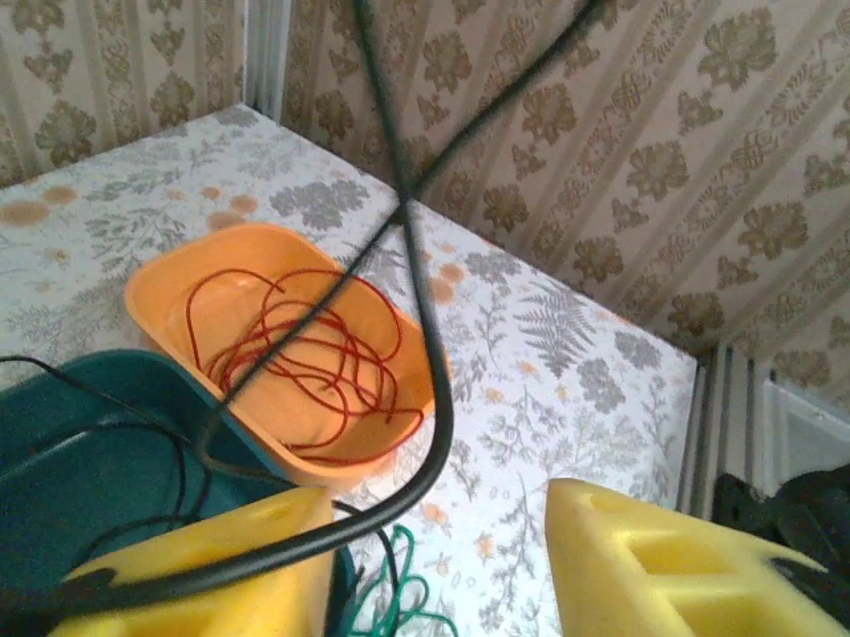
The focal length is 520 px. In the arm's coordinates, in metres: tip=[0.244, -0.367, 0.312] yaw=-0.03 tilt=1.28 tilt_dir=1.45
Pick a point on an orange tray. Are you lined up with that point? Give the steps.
Orange tray: at (173, 272)
Going straight down, the gripper lands: below the image
Offset right in the image ≈ -0.157 m
Offset up in the image ≈ 0.287 m
Image right, in the arm's axes = (cos(yaw), sin(yaw)) = (cos(-0.03), sin(-0.03)) = (1.000, -0.030)
Image up, in the arm's axes = (-sin(yaw), cos(yaw)) = (0.030, 1.000)
Move = offset right × image right + offset up × image up = -0.157 × (1.000, -0.030) + 0.287 × (0.030, 1.000) = (-0.148, 0.292) m
New position = tip + move = (0.244, -0.367) + (-0.148, 0.292) = (0.096, -0.075) m
Distance to move = √((-0.148)² + 0.292²) = 0.327 m
Lined up (within 0.02 m)? 0.327 ≥ 0.02, so no
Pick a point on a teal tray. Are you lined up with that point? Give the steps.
Teal tray: at (79, 421)
Going straight down, the gripper lands: below the image
Offset right in the image ≈ -0.181 m
Offset up in the image ≈ 0.166 m
Image right, in the arm's axes = (cos(yaw), sin(yaw)) = (cos(-0.03), sin(-0.03)) = (1.000, -0.030)
Image up, in the arm's axes = (-sin(yaw), cos(yaw)) = (0.030, 1.000)
Move = offset right × image right + offset up × image up = -0.181 × (1.000, -0.030) + 0.166 × (0.030, 1.000) = (-0.176, 0.171) m
New position = tip + move = (0.244, -0.367) + (-0.176, 0.171) = (0.068, -0.196) m
Distance to move = √((-0.176)² + 0.171²) = 0.245 m
Lined up (within 0.02 m)? 0.245 ≥ 0.02, so no
